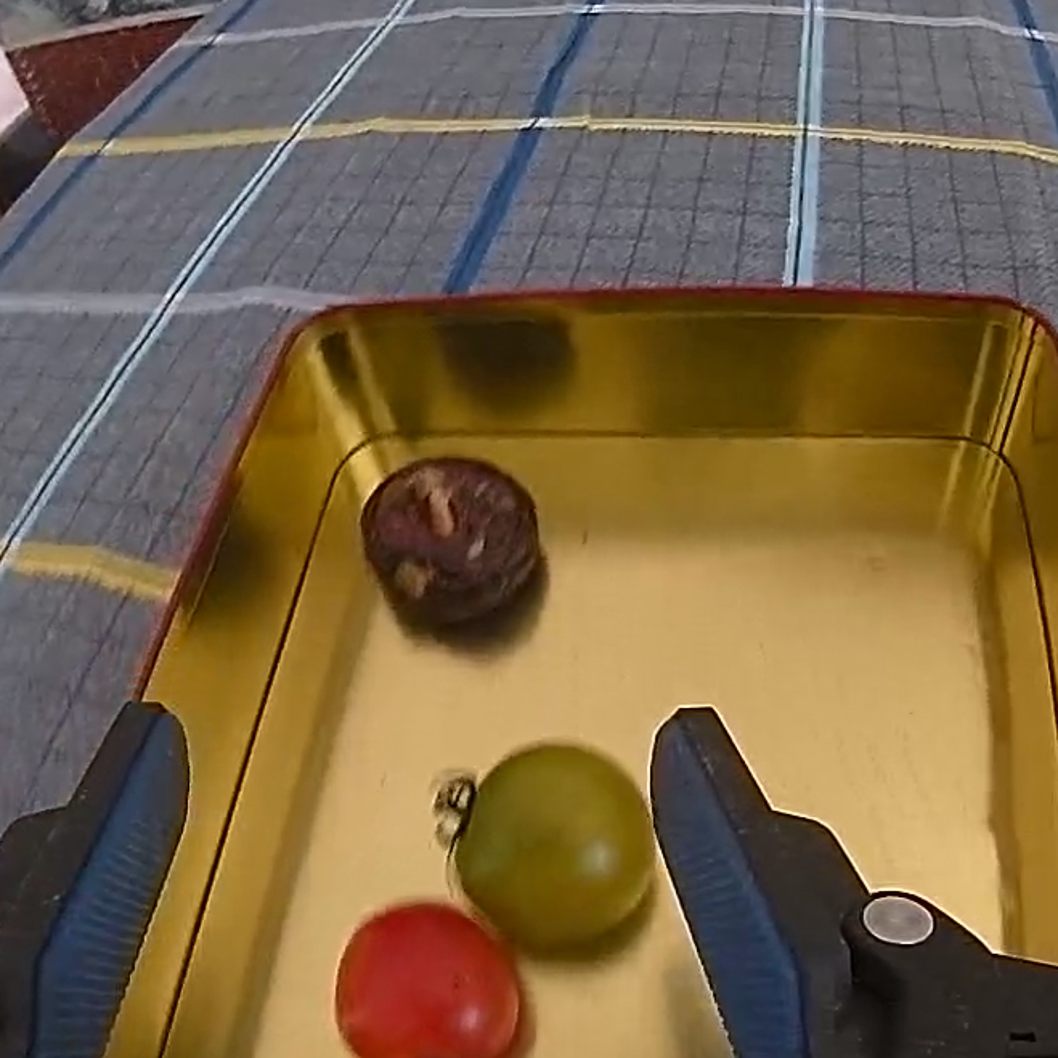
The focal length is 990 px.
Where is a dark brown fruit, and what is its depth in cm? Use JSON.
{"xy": [450, 527], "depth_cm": 21.0}
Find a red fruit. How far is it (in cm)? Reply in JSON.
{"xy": [431, 997], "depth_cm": 14.5}
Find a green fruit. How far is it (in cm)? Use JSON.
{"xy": [556, 861], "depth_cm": 15.6}
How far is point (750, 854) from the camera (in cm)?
8.2
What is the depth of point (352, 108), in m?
0.40
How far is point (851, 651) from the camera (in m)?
0.19
